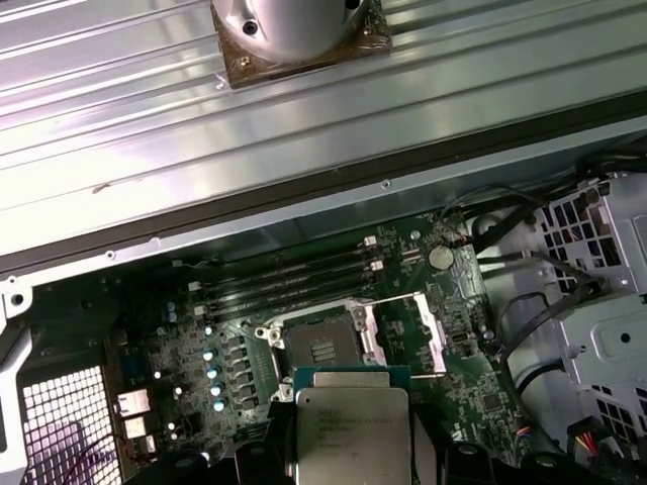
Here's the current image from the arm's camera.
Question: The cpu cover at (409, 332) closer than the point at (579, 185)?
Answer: no

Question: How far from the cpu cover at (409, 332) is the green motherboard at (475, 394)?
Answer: I get 0.072 m.

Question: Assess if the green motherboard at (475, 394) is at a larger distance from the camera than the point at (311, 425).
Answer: yes

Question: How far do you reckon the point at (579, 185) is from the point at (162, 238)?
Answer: That's roughly 0.281 m.

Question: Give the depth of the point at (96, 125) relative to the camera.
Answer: Somewhere near 0.384 m.

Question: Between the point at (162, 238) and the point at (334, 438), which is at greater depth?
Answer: The farther one is the point at (162, 238).

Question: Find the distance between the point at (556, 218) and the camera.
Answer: Close to 0.316 m.

